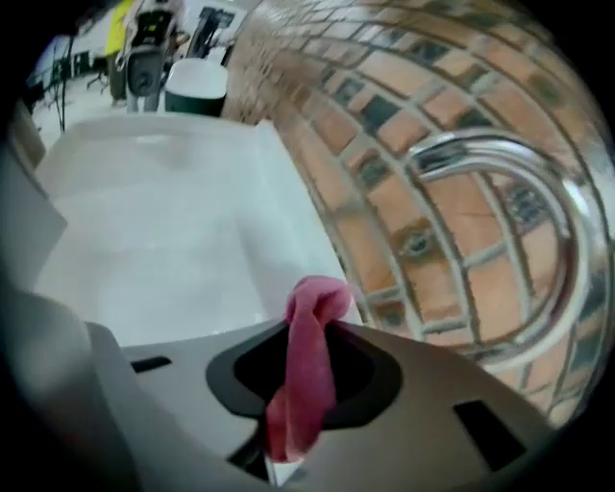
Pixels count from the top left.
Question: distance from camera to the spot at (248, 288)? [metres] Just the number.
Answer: 0.183

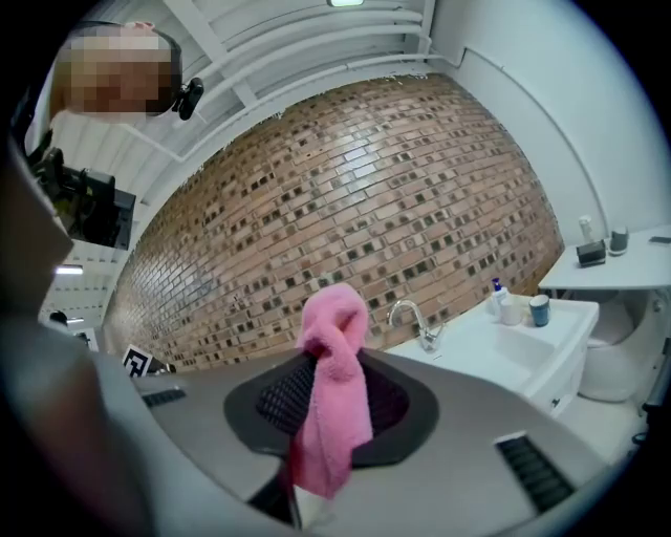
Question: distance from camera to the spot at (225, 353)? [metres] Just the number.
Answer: 0.806

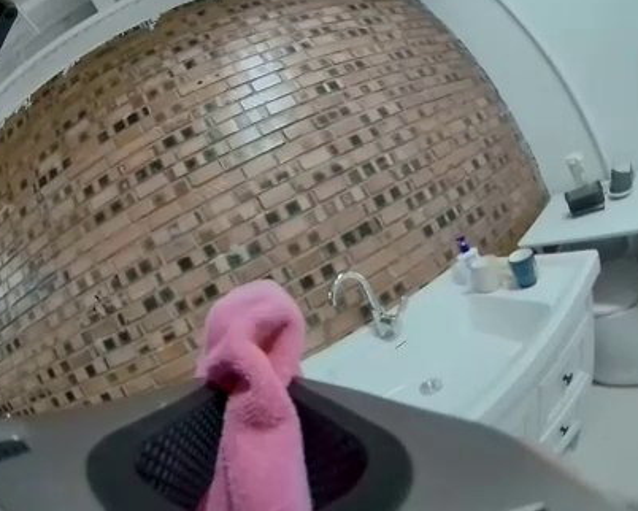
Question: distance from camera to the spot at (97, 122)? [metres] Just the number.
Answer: 0.607

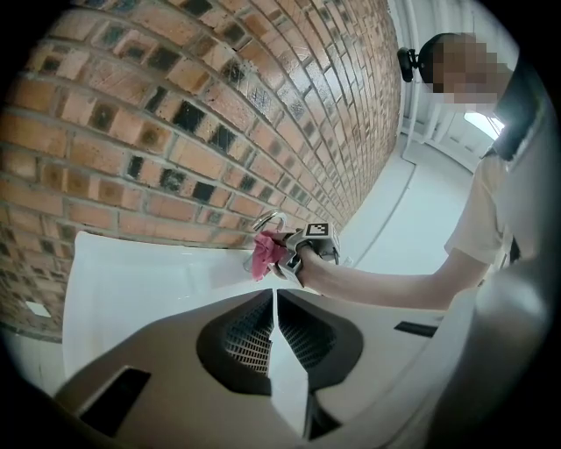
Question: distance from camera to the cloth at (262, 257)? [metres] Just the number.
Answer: 0.372

